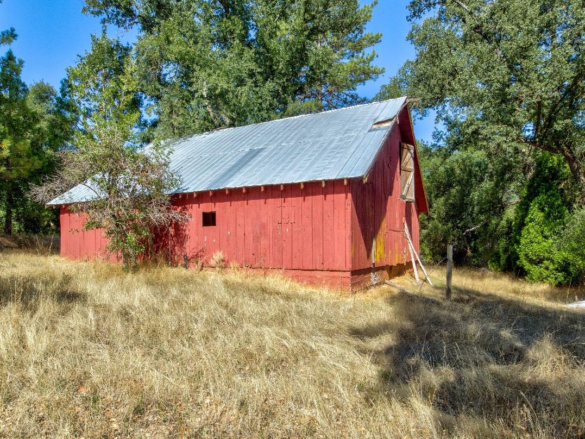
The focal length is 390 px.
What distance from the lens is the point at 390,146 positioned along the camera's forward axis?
1283cm

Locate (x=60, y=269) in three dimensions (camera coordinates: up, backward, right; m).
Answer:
(-1.38, -10.40, -6.35)

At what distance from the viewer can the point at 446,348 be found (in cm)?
538

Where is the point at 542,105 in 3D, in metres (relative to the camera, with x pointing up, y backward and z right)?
(3.85, -13.98, 8.44)

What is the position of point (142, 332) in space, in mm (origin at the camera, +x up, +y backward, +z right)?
(-1575, -5321, -2102)

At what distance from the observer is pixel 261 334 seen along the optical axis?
17.8ft

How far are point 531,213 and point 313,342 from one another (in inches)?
466

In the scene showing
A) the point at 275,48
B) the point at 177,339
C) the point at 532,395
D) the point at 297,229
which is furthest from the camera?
the point at 275,48

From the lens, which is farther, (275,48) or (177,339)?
(275,48)

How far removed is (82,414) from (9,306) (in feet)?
10.8

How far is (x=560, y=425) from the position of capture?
346 centimetres

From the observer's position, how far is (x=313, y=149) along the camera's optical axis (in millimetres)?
11812

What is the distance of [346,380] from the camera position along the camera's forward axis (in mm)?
4212

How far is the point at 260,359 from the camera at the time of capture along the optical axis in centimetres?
465

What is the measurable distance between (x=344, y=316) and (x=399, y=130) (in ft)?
28.6

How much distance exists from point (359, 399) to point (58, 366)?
312cm

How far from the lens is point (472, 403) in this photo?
3806mm

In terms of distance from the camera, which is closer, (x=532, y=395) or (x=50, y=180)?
(x=532, y=395)

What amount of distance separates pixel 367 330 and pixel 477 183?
1597 centimetres

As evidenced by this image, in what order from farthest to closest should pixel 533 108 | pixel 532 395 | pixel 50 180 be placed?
1. pixel 50 180
2. pixel 533 108
3. pixel 532 395

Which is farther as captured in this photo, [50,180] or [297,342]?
[50,180]

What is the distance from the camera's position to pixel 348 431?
3.27 metres

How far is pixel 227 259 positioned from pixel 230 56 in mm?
16388
